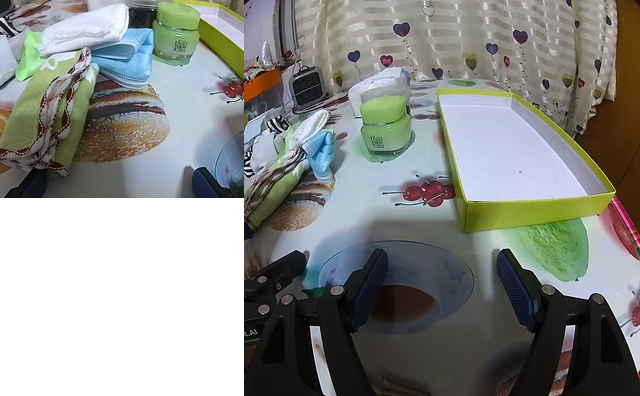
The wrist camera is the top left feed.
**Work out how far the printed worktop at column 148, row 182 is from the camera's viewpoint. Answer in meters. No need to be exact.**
The depth is 0.11 m.

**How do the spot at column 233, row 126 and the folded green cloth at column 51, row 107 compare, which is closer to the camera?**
The folded green cloth at column 51, row 107 is nearer the lens.

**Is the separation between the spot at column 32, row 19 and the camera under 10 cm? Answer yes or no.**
no

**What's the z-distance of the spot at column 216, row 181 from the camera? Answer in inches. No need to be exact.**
Close to 3 in.

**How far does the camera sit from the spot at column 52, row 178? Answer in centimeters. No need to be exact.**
I'd estimate 11 cm.

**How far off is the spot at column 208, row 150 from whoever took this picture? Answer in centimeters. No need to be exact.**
The depth is 12 cm.

